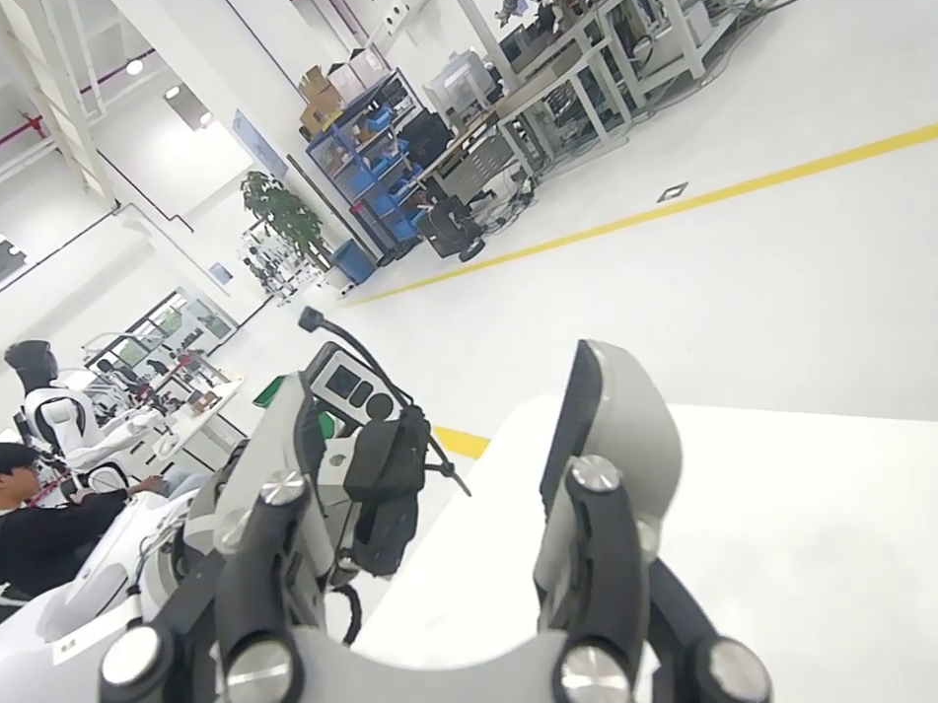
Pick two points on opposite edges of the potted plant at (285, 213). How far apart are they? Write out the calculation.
True size ≈ 127.7 cm
Endpoints: (244, 179), (328, 250)
Size in the image = √((328 - 244)² + (250 - 179)²) = 110 px
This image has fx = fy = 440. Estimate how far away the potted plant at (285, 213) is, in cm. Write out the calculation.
Depth = focal length · true size / size in the image = 440 · 127.7 / 110 = 510.8 cm
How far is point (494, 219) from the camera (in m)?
3.87
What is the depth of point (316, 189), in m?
4.67
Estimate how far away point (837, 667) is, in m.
0.24
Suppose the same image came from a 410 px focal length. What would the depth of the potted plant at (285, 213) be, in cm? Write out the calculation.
Depth = focal length · true size / size in the image = 410 · 127.7 / 110 = 476.0 cm
